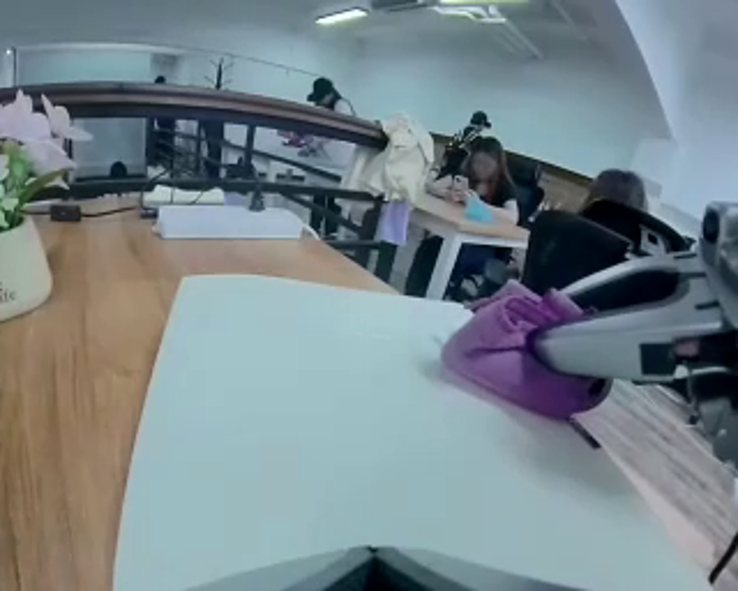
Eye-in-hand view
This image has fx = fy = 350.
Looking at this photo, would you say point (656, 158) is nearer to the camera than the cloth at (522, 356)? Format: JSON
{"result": false}
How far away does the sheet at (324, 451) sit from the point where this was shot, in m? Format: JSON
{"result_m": 0.135}
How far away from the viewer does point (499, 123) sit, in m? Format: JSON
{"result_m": 4.209}
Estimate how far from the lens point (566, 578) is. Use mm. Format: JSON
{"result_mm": 105}
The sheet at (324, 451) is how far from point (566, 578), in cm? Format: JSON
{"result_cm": 12.1}
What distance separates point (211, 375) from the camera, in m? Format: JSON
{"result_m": 0.153}
